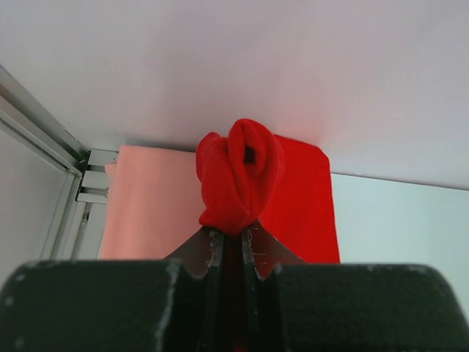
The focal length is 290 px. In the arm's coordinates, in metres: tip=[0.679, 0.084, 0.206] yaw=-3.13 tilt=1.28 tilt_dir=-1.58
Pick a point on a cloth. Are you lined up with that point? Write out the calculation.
Cloth: at (155, 205)
Where the gripper would land if lowered vertically: (233, 212)
Offset right in the image ≈ -0.073 m
Offset up in the image ≈ 0.047 m
Image right, in the arm's axes = (cos(yaw), sin(yaw)) = (cos(-3.13), sin(-3.13)) = (-1.000, -0.012)
Image up, in the arm's axes = (-sin(yaw), cos(yaw)) = (0.012, -1.000)
Move = offset right × image right + offset up × image up = -0.073 × (-1.000, -0.012) + 0.047 × (0.012, -1.000) = (0.074, -0.046) m
Goal = tip + move = (0.679, 0.084) + (0.074, -0.046) = (0.753, 0.038) m
Length of the move = √(0.074² + (-0.046)²) = 0.087 m
Lined up (within 0.02 m)? 0.087 ≥ 0.02, so no
